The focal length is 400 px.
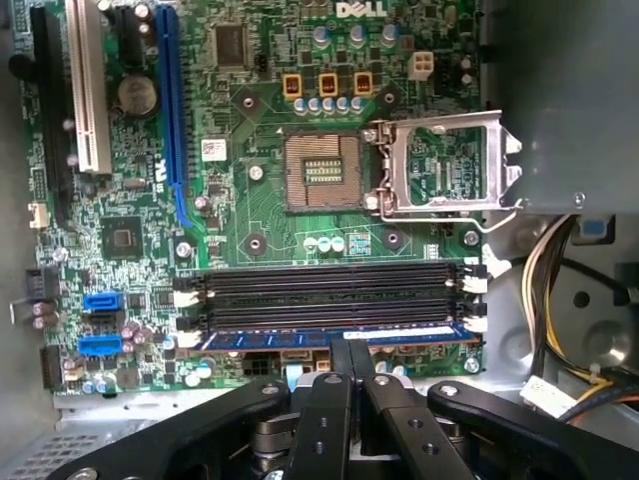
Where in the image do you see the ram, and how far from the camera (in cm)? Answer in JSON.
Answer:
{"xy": [260, 338], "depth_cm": 20.1}

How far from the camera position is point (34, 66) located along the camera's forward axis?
20.1 cm

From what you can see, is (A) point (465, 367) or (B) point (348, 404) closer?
(B) point (348, 404)

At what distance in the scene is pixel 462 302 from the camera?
0.206 metres

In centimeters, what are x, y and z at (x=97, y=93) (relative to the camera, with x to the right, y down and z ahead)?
(-11.3, -7.7, 19.8)

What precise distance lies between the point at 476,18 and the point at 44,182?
0.249m

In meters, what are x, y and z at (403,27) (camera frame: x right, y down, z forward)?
(0.044, -0.115, 0.208)

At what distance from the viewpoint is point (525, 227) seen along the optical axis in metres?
0.227

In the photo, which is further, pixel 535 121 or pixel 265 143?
pixel 265 143

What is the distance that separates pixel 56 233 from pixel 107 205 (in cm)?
3.2

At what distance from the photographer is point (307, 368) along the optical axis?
0.679 ft

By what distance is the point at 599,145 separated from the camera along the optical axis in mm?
139

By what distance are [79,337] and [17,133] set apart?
0.371ft

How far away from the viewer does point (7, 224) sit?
19.6 cm

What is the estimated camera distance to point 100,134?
7.86 inches

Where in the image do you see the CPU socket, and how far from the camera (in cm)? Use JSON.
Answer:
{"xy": [322, 172], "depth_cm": 21.2}

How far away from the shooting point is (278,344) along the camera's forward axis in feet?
0.641

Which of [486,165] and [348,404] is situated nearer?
[348,404]

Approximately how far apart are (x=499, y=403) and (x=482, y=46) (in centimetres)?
19.4
